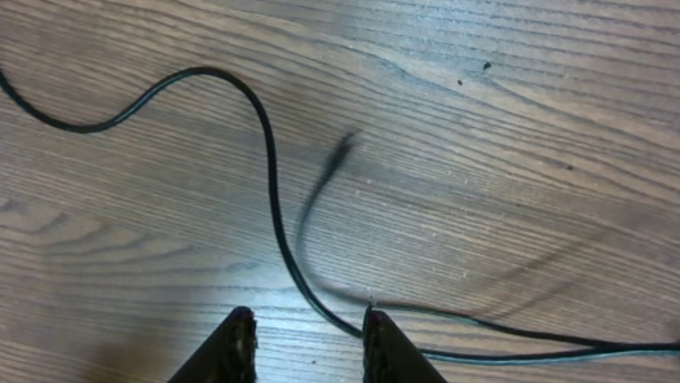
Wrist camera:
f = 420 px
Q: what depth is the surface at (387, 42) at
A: Somewhere near 0.260 metres.
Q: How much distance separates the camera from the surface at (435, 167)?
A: Close to 0.284 metres.
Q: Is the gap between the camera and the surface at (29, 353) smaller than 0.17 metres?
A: no
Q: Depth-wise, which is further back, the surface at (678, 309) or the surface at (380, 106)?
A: Looks like the surface at (678, 309).
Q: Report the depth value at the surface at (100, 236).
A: Approximately 0.295 metres.
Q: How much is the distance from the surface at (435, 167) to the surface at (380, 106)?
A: I'd say 0.055 metres.
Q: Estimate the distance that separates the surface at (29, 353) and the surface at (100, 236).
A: Somewhere around 0.128 metres.
